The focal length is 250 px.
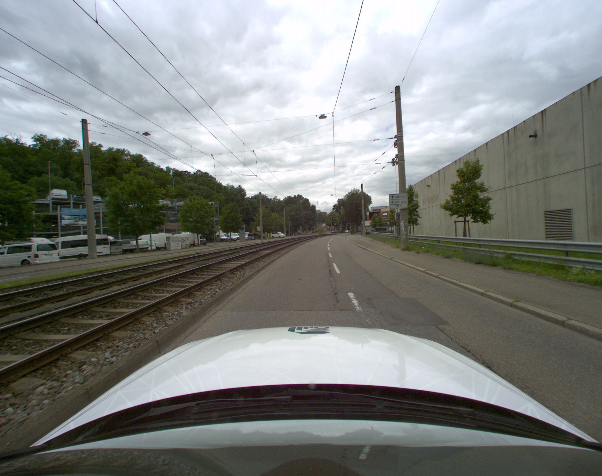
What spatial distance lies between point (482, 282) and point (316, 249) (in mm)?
15166

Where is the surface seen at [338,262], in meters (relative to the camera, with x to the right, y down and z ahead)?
(1.92, 1.21, 12.75)

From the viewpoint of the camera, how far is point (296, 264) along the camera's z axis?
1176 cm

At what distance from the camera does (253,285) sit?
7.44 meters

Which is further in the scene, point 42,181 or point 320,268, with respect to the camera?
point 42,181

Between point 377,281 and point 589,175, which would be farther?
point 589,175

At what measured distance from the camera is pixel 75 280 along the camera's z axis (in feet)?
27.8

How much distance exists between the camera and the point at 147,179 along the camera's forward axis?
2713 cm

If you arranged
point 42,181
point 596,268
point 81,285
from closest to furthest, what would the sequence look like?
point 596,268, point 81,285, point 42,181

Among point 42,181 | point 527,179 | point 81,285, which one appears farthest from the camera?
point 42,181

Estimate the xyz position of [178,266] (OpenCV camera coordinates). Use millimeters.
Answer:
(-5770, 1327, 11994)

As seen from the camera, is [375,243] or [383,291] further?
[375,243]

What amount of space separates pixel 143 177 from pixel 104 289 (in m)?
24.5

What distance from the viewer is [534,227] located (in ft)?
47.2

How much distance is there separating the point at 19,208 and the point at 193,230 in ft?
73.5

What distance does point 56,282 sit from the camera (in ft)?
28.6

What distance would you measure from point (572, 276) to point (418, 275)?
3660mm

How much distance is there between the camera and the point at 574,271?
6.73 meters

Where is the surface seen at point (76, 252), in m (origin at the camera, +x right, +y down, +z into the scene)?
(-20.99, 1.32, 23.99)

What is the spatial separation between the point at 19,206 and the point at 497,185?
31.2 metres

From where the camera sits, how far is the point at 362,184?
53419 mm

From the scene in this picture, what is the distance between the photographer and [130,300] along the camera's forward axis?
20.0 ft

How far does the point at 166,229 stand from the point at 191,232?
51.9 feet
